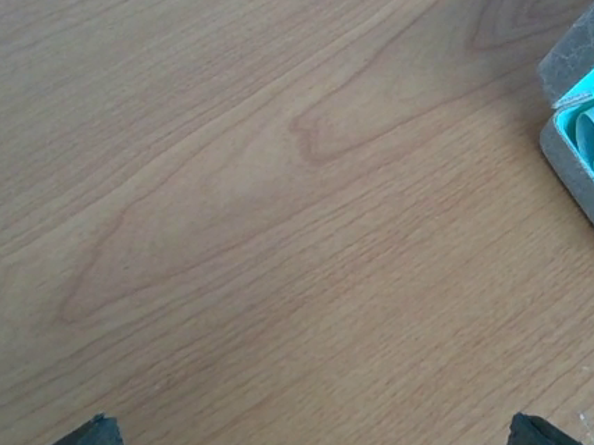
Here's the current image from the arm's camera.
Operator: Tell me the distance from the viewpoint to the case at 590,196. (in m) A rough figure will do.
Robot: The case at 590,196 sits about 0.20 meters away.
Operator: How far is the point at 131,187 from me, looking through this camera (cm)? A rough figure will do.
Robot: Maybe 20 centimeters.
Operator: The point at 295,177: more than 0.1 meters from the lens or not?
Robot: Yes
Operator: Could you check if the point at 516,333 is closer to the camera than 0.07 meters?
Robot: No
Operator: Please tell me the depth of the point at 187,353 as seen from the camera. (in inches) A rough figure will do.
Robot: Around 7 inches.
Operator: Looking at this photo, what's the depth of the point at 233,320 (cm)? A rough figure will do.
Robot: Depth: 18 centimeters.
